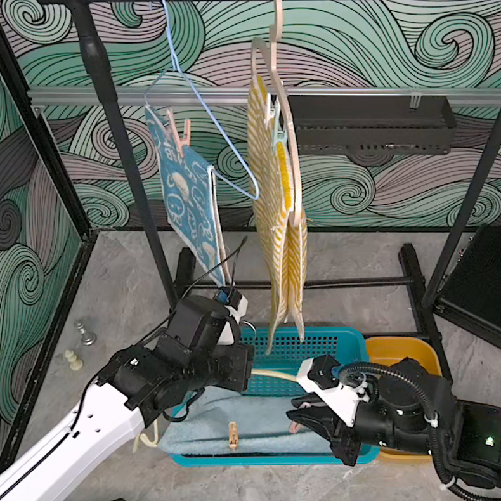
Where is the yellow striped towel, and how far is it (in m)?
(284, 242), 0.632 m
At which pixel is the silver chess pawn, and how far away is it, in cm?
(89, 338), 100.4 cm
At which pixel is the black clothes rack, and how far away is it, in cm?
(432, 287), 97.6 cm
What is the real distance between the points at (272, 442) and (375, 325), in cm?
39.5
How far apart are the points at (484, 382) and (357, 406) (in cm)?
50.3
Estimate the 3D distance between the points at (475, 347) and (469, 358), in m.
0.035
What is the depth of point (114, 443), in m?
0.488
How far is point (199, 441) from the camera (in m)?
0.767
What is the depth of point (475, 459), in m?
0.483
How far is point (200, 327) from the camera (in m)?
0.565
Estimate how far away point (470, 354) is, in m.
0.995
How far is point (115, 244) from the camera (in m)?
1.213
